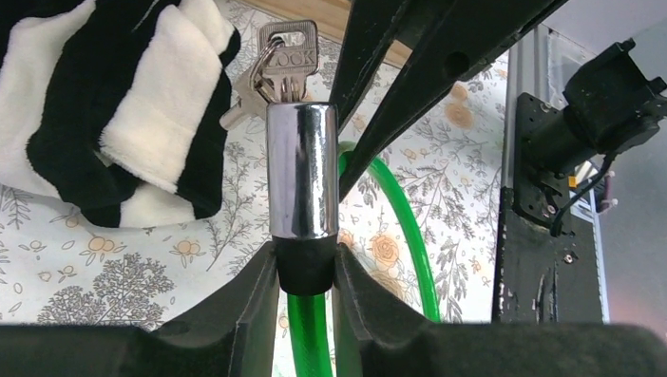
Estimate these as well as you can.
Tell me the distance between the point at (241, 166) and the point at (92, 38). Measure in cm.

Approximately 14.6 cm.

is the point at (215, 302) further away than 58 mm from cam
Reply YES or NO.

YES.

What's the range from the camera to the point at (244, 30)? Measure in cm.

43.8 cm.

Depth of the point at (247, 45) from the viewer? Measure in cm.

About 42.9 cm.

